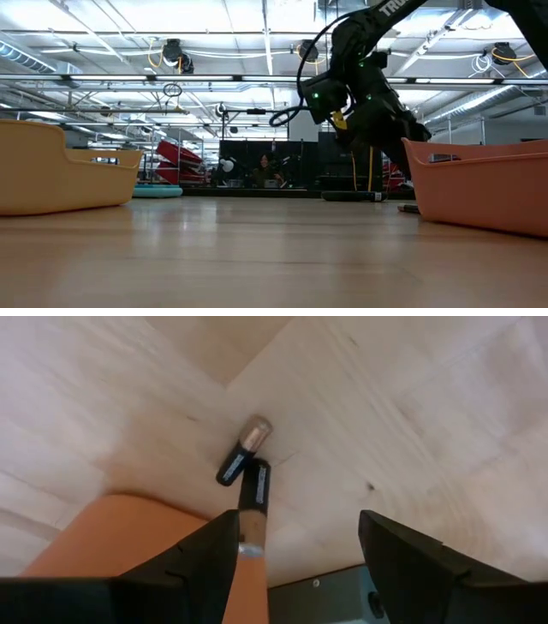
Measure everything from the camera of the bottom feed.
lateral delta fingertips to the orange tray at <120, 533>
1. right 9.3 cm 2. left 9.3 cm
2
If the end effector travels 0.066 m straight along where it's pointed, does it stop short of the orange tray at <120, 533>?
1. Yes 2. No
2
